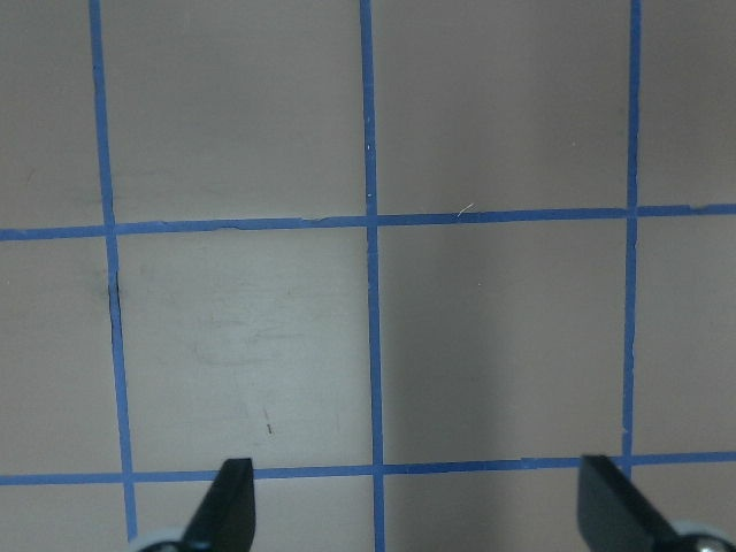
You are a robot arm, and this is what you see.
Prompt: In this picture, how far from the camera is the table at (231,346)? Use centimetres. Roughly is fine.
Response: Around 50 cm.

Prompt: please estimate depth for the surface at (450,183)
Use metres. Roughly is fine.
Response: Around 0.49 m.

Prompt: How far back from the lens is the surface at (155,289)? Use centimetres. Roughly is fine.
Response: Around 50 cm.

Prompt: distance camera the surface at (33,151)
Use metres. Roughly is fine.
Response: Around 0.48 m.

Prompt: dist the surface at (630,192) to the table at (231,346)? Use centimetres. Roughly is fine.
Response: Around 40 cm.

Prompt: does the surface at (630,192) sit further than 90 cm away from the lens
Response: No.

